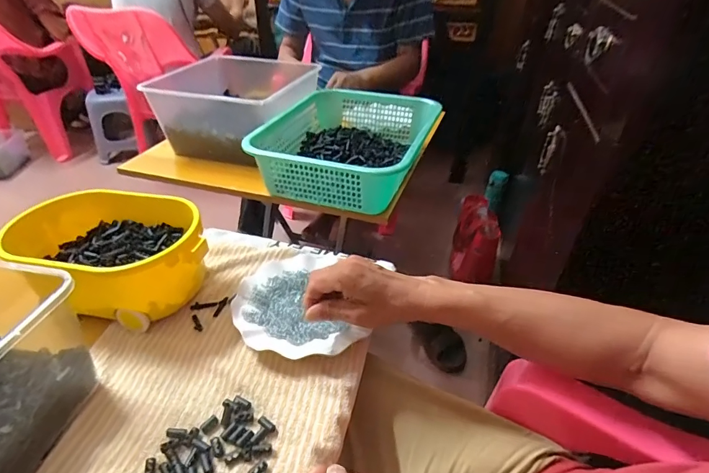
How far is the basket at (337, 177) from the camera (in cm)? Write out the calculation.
Edge pixels: (247, 134), (416, 162)
Physical size ~ 34.2 cm
Apparent size = sqrt((416 - 247)**2 + (162 - 134)**2) = 171 px
Focal length ~ 410 px
Distance from the camera = focal length * physical size / apparent size = 410 * 34.2 / 171 = 82.0 cm
